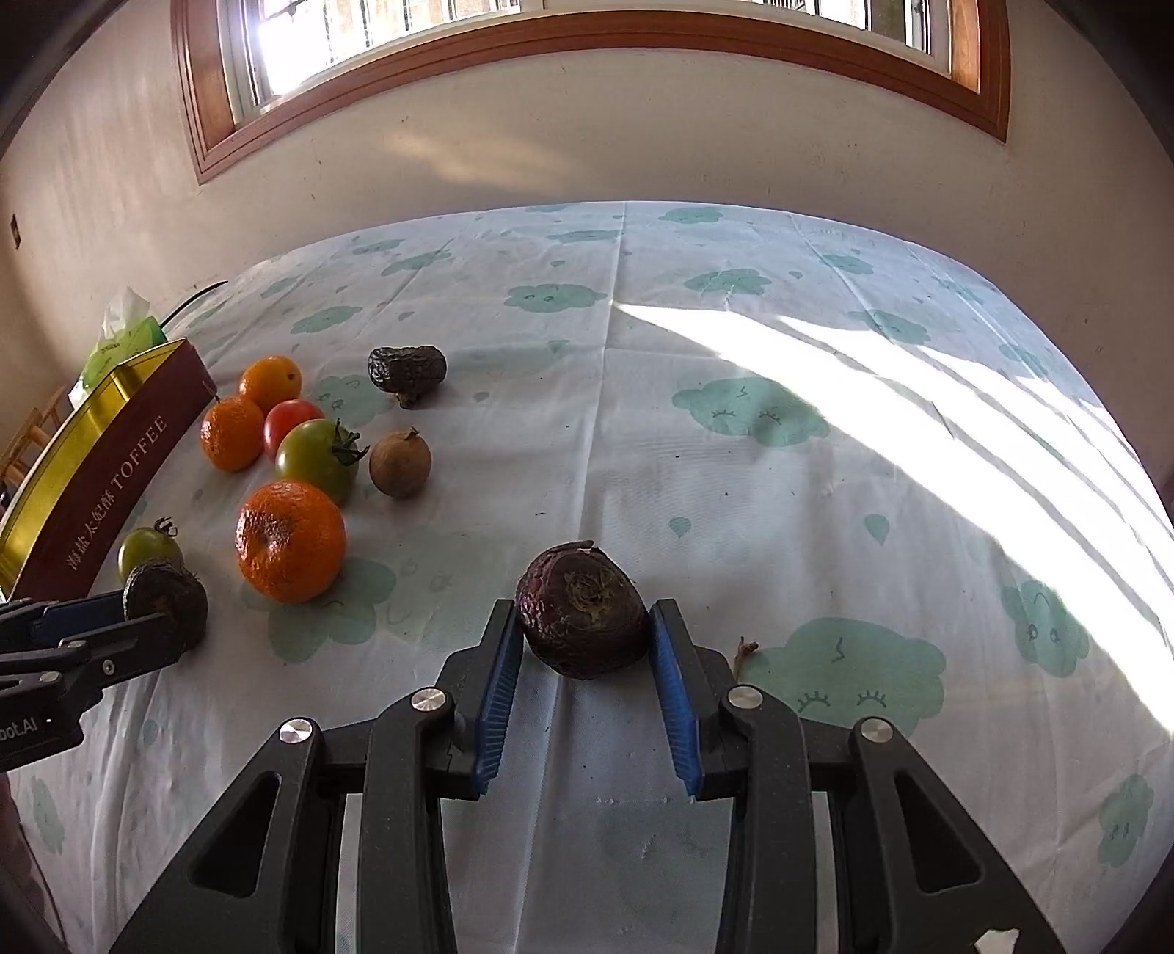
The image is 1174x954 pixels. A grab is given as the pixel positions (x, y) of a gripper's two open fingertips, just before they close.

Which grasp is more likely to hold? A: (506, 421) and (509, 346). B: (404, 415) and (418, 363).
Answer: B

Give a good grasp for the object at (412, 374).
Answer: [[353, 399], [476, 376]]

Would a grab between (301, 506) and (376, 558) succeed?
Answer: No

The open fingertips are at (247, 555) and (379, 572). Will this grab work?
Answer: Yes

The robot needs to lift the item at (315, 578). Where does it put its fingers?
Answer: [[230, 568], [403, 554]]

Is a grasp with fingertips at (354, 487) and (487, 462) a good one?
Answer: No

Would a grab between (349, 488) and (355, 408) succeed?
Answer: No

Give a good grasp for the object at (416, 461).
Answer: [[410, 538], [429, 425]]

